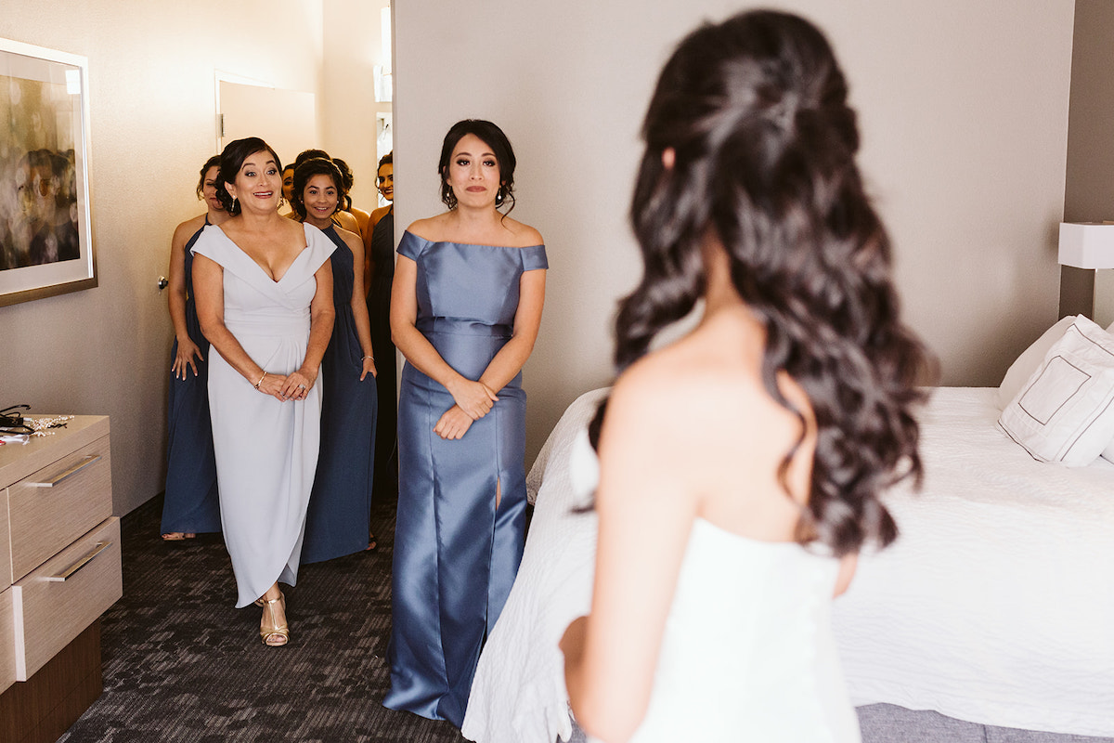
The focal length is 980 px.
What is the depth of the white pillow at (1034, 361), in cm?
335.7
